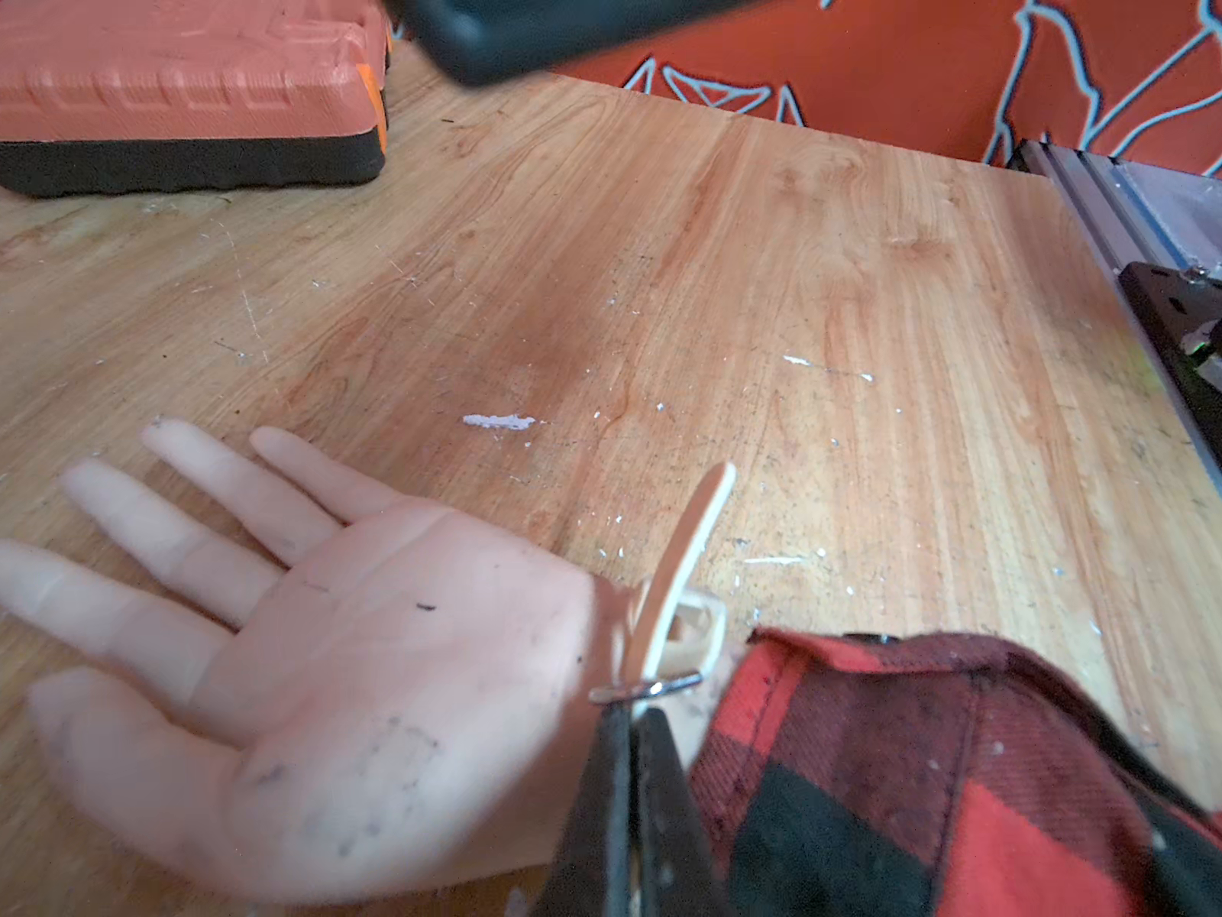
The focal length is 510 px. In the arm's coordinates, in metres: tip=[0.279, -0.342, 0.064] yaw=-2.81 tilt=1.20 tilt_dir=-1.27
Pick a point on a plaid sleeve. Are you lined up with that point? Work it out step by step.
Plaid sleeve: at (917, 775)
Spot straight below the gripper: (621, 791)
Error right in the picture ≈ 0.052 m
Error up in the picture ≈ -0.005 m (measured parallel to the ground, though from here the point appears above the landing spot)
Picture right, in the arm's axes = (cos(yaw), sin(yaw)) = (cos(-2.81), sin(-2.81)) = (-0.946, -0.326)
Picture up, in the arm's axes = (-sin(yaw), cos(yaw)) = (0.326, -0.946)
Move = error right * picture right + error up * picture up = 0.052 * (-0.946, -0.326) + (-0.005) * (0.326, -0.946) = (-0.051, -0.012) m
New position = tip + move = (0.279, -0.342) + (-0.051, -0.012) = (0.228, -0.354) m
Length of the move = sqrt((-0.051)^2 + (-0.012)^2) = 0.052 m
Lined up (within 0.02 m)? 0.052 >= 0.02, so no
